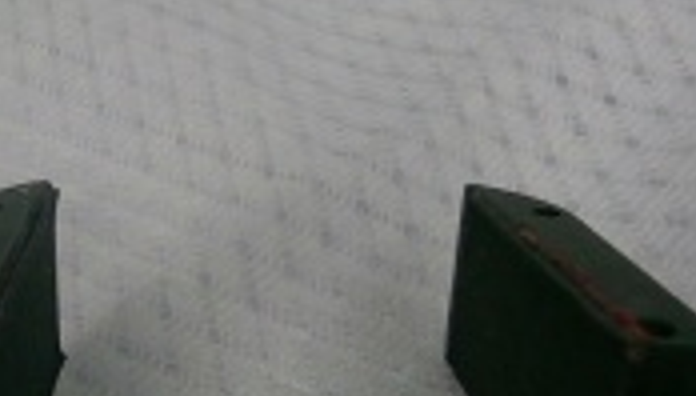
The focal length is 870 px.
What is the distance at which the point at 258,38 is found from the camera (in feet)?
0.463

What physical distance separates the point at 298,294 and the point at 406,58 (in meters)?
0.046

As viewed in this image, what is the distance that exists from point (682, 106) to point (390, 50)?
4.3cm

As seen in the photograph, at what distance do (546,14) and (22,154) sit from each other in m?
0.086

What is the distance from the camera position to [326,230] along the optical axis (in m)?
0.123

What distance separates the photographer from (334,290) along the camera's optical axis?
118 mm

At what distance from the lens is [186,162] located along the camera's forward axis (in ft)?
0.416

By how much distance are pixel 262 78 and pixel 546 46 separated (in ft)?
0.147

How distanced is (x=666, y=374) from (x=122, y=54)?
0.312 feet

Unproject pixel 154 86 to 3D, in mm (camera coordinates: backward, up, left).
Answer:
(-134, 18, 30)

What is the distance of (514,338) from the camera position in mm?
87

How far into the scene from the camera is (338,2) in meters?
0.147

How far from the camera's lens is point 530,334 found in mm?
84

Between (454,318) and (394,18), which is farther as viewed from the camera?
(394,18)

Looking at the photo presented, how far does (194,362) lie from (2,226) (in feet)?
0.119

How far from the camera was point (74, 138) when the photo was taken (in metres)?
0.127

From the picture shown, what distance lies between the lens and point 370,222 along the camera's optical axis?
0.124 metres

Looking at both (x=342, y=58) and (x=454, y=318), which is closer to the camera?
(x=454, y=318)

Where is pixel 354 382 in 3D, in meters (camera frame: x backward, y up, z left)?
(-0.111, -0.023, 0.000)

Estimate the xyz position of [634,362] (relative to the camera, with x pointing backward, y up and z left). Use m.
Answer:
(-0.072, -0.013, -0.021)
